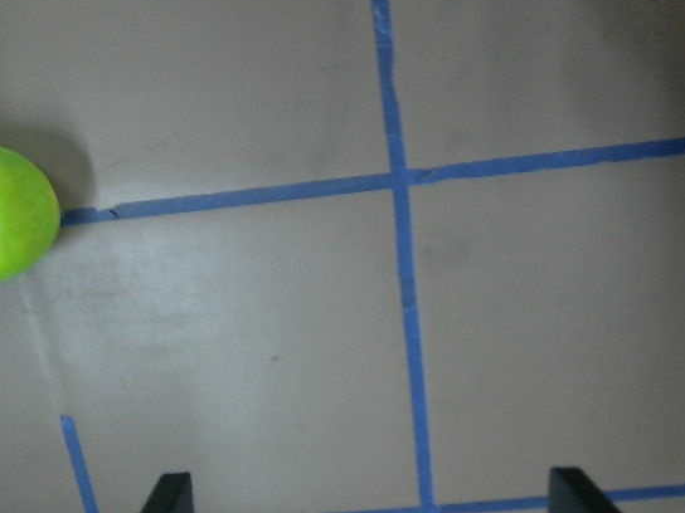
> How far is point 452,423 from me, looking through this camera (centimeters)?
about 40.0 centimeters
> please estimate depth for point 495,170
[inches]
about 14.0 inches
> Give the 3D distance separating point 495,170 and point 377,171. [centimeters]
about 7.1 centimeters
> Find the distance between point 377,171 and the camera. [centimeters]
about 35.6 centimeters
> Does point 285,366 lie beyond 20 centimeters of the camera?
yes
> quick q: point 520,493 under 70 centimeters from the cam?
yes
